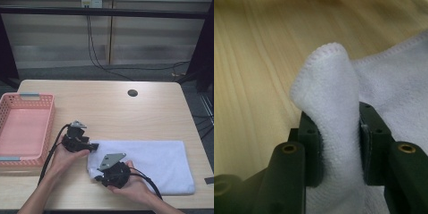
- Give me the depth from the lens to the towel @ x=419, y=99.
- 132 mm
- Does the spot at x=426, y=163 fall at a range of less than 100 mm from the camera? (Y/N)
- Y
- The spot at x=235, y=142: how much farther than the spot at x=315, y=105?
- 27 mm
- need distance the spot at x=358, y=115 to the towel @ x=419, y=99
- 64 mm
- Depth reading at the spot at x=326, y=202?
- 84 mm
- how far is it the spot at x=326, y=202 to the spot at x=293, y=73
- 85 mm
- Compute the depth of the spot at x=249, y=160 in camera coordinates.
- 108 mm
